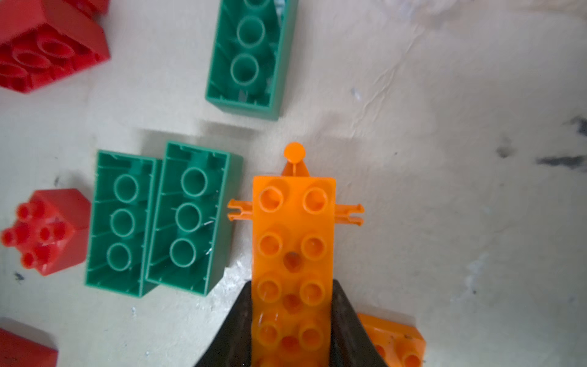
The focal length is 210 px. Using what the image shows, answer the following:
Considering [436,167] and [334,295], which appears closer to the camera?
[334,295]

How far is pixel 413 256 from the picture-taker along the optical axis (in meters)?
0.108

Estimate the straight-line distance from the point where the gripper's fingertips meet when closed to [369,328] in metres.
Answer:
0.045

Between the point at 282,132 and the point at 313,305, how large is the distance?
7.9 cm

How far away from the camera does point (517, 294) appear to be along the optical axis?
0.103 metres

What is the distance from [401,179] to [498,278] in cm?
6.6

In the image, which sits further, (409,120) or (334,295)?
(409,120)

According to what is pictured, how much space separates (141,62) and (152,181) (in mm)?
75

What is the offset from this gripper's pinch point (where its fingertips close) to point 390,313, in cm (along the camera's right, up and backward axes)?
(5.5, -1.6, -1.5)

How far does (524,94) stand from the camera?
101 mm

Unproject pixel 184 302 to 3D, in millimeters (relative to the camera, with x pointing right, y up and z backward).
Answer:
(-63, -67, -122)

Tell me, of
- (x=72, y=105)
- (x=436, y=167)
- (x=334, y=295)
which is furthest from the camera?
(x=72, y=105)

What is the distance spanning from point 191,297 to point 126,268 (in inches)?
1.52

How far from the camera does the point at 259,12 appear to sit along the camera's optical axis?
9.4 cm

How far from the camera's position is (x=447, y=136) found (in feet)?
0.345

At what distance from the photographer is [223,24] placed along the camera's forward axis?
9.4 cm

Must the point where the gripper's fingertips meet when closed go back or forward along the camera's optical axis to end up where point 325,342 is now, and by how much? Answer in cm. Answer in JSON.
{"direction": "back", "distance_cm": 2.0}

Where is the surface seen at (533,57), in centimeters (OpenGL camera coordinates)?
(11.9, 5.7, -10.0)

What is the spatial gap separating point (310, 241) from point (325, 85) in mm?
78

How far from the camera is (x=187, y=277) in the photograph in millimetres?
101

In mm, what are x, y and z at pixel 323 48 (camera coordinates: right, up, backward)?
(18, 67, -111)

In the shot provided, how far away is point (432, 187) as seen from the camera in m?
0.106

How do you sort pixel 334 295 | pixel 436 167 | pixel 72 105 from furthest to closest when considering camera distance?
pixel 72 105 → pixel 436 167 → pixel 334 295

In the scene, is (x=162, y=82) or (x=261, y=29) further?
(x=162, y=82)

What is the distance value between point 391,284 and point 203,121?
133mm

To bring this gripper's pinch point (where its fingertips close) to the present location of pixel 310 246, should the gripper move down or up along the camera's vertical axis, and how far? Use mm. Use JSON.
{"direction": "up", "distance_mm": 27}

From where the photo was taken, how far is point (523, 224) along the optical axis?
0.334 feet
